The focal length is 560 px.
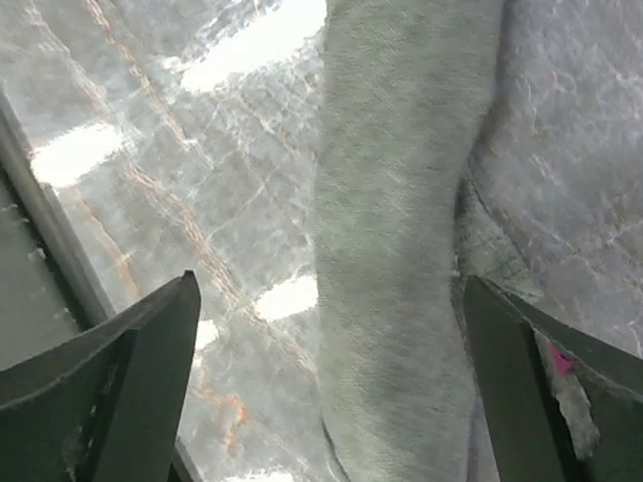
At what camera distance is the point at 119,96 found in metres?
0.229

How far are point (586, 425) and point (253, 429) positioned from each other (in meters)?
0.199

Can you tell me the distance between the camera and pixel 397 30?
155mm

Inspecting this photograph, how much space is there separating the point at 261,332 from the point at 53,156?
0.121 meters

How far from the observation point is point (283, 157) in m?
0.215

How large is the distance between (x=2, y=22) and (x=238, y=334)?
0.168 meters

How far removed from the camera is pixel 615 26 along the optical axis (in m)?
0.169

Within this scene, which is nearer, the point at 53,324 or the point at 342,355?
the point at 342,355

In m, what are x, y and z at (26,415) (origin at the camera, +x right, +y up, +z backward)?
(-0.036, -0.021, -0.070)

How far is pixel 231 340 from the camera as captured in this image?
0.808 ft

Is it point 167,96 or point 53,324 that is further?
point 53,324

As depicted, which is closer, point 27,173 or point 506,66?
point 506,66

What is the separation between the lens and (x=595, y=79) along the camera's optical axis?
0.175 m

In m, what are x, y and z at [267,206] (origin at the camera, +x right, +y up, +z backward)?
(-0.021, 0.014, -0.223)

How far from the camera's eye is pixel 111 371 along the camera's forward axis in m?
0.095

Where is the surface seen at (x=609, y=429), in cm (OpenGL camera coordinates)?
(3.7, -2.5, -7.2)

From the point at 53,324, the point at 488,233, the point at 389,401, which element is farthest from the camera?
the point at 53,324

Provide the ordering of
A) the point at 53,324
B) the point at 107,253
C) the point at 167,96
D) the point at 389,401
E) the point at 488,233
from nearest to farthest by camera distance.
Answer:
the point at 389,401 → the point at 488,233 → the point at 167,96 → the point at 107,253 → the point at 53,324

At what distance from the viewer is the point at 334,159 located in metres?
0.172

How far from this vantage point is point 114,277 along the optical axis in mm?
256

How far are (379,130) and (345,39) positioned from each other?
29mm

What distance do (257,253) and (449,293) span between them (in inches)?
3.38

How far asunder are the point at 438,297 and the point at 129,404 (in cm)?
10.1
